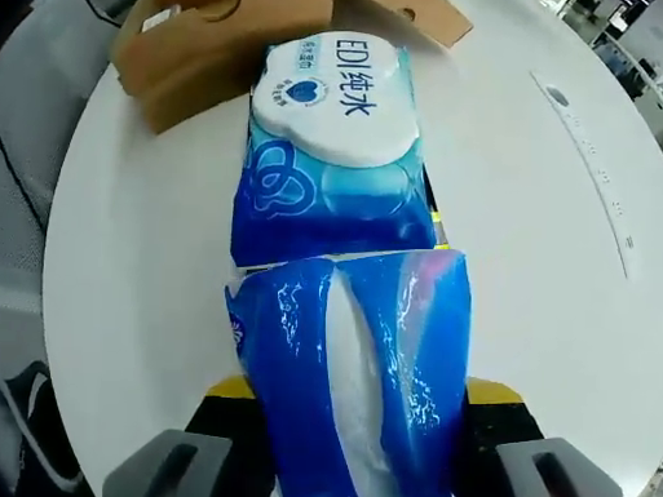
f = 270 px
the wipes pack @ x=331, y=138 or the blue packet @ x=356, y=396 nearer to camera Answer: That would be the blue packet.
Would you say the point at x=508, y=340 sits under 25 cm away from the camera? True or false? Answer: True.
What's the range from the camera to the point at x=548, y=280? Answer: The point at x=548, y=280 sits about 15.5 cm away.
